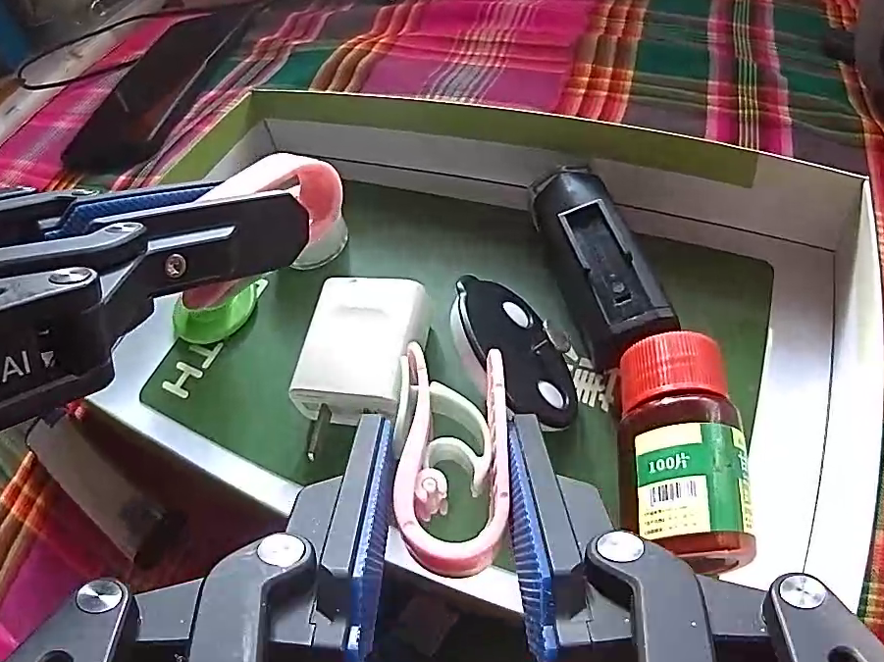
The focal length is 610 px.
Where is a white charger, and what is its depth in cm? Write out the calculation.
Pixel: (366, 320)
Edges: (337, 423), (384, 279)
Span in pixels = √((384 − 337)² + (423 − 279)²) = 151 px
Real span ≈ 4.4 cm
Distance from the camera = focal length × real span ÷ span in pixels = 610 × 4.4 ÷ 151 = 17.8 cm
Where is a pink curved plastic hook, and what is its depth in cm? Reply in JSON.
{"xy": [317, 183], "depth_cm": 15.5}
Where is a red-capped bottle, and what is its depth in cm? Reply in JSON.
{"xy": [682, 439], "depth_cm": 12.1}
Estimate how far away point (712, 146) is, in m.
0.174
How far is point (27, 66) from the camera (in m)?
0.477
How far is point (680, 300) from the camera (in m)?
0.180
